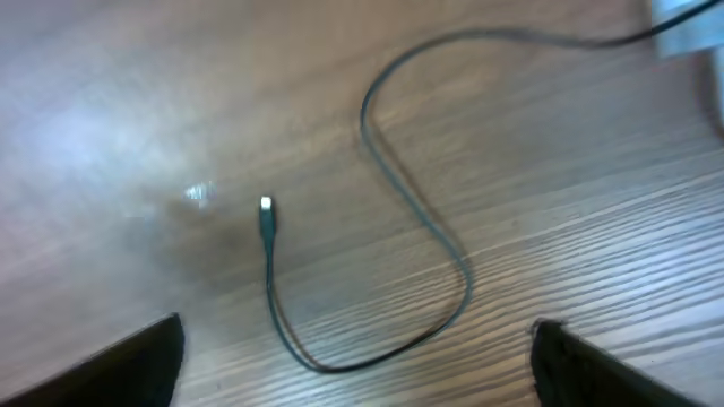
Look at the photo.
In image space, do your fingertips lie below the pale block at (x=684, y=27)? Yes.
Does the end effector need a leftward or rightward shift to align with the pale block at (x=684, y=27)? Pretty sure it's right.
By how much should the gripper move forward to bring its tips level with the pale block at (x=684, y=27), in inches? 7.9 inches along the approach axis.
